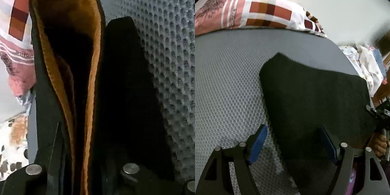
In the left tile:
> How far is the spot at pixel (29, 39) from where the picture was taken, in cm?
I'd say 53.7cm.
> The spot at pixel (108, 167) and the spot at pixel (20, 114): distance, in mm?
1182mm or so.
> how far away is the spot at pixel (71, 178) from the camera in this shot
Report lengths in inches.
3.4in or so.
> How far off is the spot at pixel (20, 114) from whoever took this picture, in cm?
About 118.0cm.
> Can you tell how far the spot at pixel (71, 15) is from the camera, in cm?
About 13.0cm.
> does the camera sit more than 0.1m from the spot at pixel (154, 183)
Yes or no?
No.
